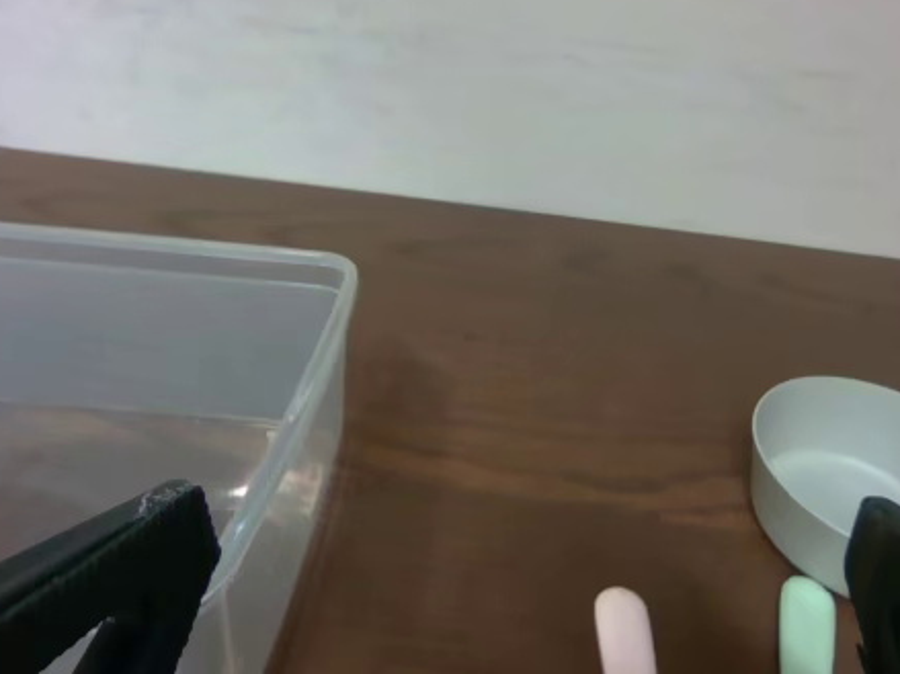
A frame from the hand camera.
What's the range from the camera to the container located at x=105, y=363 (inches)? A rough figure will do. 13
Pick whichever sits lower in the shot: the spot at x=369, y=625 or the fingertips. the spot at x=369, y=625
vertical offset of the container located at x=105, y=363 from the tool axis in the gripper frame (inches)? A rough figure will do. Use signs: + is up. -4
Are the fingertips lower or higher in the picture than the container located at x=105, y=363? lower
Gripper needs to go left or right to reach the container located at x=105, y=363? left
